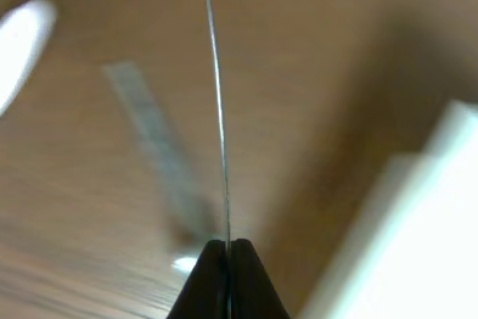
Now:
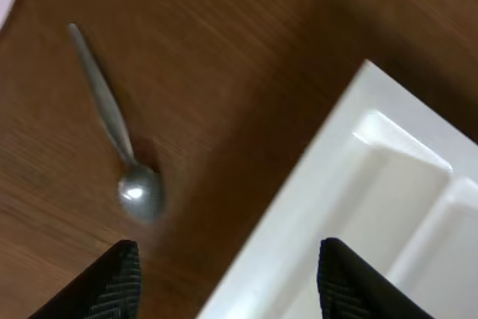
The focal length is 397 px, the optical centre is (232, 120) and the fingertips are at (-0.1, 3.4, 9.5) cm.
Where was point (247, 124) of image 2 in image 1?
[315, 171]
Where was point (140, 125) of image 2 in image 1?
[200, 181]
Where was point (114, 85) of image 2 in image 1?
[170, 137]
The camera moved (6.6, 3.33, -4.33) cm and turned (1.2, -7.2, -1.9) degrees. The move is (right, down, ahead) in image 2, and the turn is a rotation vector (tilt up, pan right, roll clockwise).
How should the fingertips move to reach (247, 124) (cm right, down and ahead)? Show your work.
Match in image 1: (315, 171)
Lens distortion: small
Corrected for the turn = (315, 171) rotated by (-1.2, 7.2, 1.9) degrees = (367, 185)
Parallax in x = 367 − 247 = 120 px
Pixels from centre = 367 − 232 = 135 px
Depth = (focal length × move right − pixels from centre × move ahead) / parallax = (397 × 6.6 − 135 × (-4.33)) / 120 = (2620.2 − (-584.55)) / 120 = 3204.75 / 120 = 26.7 cm
Right of the camera = (x − centre x) × depth / focal length = (247 − 232) × 26.7 / 397 = 1.0 cm
Down from the camera = (y − centre y) × depth / focal length = (124 − 120) × 26.7 / 397 = 0.3 cm
Offset = (right, down, depth) − fingertips = (1.0, 0.3, 26.7) − (-0.1, 3.4, 9.5) = (1.1, -3.1, 17.2) cm
Would the fingertips close on that exact spot? no
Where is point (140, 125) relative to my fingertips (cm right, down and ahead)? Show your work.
Match in image 1: (200, 181)
Lens distortion: small
Corrected for the turn = (200, 181) rotated by (-1.2, 7.2, 1.9) degrees = (248, 189)
Parallax in x = 248 − 140 = 108 px
Pixels from centre = 248 − 232 = 16 px
Depth = (focal length × move right − pixels from centre × move ahead) / parallax = (397 × 6.6 − 16 × (-4.33)) / 108 = (2620.2 − (-69.28)) / 108 = 2689.48 / 108 = 24.9 cm
Right of the camera = (x − centre x) × depth / focal length = (140 − 232) × 24.9 / 397 = -5.8 cm
Down from the camera = (y − centre y) × depth / focal length = (125 − 120) × 24.9 / 397 = 0.3 cm
Offset = (right, down, depth) − fingertips = (-5.8, 0.3, 24.9) − (-0.1, 3.4, 9.5) = (-5.7, -3.1, 15.4) cm
Would the fingertips close on that exact spot? no
